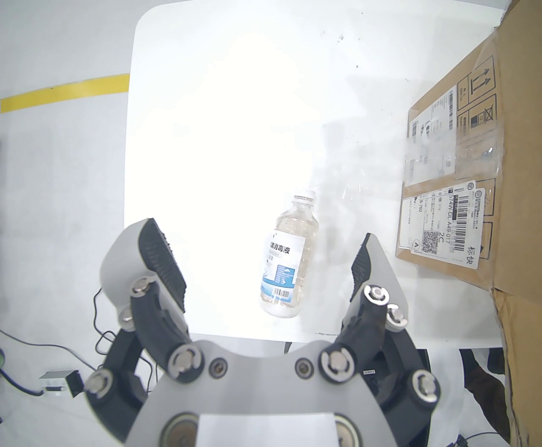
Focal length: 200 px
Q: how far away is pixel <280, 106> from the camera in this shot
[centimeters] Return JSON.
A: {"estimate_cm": 33.3}
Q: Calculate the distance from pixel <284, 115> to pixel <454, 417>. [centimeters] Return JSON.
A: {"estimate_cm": 137.3}
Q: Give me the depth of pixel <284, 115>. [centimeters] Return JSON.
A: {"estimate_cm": 33.3}
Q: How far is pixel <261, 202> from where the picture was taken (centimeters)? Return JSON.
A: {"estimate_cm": 34.0}
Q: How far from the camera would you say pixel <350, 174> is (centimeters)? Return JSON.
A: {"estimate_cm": 32.4}
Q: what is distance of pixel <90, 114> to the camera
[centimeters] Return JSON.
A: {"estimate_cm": 101.6}
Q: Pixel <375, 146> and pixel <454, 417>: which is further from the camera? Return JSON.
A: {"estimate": "pixel <454, 417>"}
